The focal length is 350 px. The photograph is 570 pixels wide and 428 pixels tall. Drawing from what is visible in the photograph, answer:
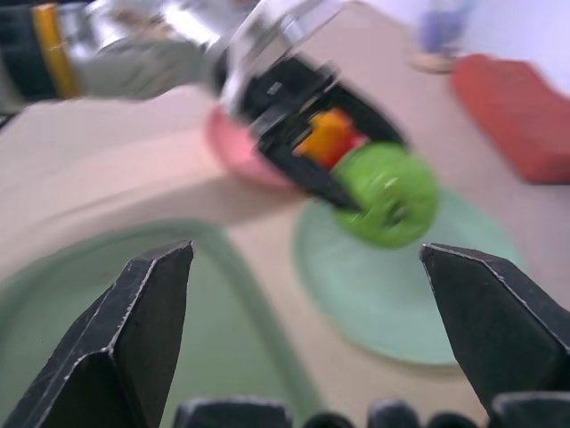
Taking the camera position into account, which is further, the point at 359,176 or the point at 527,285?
the point at 359,176

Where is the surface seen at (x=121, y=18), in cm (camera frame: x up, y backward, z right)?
(13.4, -23.9, -10.9)

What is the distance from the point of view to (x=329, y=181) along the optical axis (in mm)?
219

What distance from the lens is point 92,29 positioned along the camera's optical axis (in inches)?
9.08

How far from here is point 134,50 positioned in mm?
237

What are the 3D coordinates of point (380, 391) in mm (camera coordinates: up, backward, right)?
(-122, -240, 69)

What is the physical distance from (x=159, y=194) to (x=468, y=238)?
0.994 ft

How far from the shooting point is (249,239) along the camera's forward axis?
0.321 m

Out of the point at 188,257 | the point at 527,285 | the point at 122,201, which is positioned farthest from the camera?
the point at 122,201

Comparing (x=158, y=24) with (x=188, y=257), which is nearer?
(x=188, y=257)

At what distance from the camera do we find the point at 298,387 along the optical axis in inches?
9.33

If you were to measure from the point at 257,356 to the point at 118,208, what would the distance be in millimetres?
201

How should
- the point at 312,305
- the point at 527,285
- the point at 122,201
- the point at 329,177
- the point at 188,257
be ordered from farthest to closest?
1. the point at 122,201
2. the point at 312,305
3. the point at 329,177
4. the point at 188,257
5. the point at 527,285

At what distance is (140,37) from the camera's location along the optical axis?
237 millimetres

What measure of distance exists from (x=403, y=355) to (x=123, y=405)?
228 millimetres

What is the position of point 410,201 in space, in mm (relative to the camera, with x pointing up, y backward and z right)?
(7, -215, 79)

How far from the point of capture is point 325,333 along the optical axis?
0.266m

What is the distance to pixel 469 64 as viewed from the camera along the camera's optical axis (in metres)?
0.489

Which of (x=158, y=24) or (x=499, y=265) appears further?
(x=158, y=24)

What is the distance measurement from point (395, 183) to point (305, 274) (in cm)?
12.2

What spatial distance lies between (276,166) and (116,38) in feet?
0.451

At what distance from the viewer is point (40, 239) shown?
0.313 m

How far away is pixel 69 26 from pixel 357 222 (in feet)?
0.742
